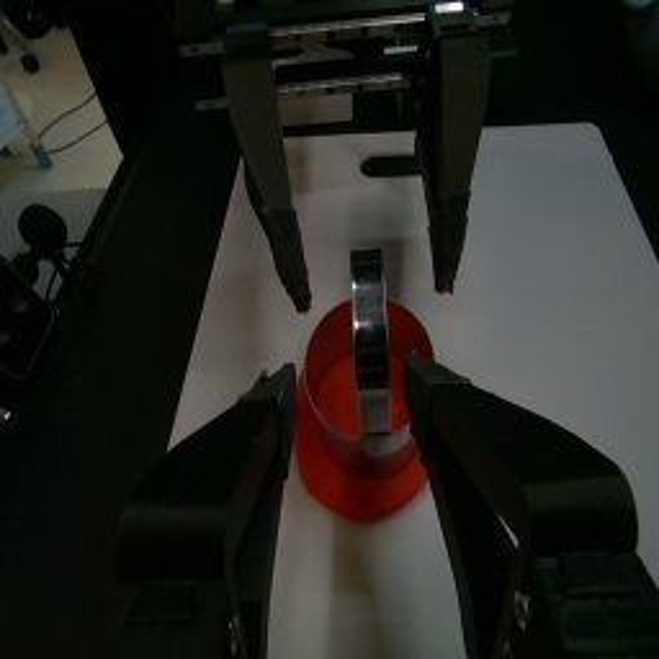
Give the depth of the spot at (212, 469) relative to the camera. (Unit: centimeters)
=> Approx. 8.1 cm
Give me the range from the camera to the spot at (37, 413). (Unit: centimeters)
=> Approx. 23.9 cm
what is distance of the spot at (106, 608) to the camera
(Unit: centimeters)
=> Approx. 18.4 cm
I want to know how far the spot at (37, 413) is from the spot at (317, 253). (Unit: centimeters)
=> Approx. 19.0 cm
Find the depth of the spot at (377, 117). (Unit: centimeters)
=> Approx. 35.9 cm
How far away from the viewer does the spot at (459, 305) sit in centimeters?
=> Approx. 25.3 cm
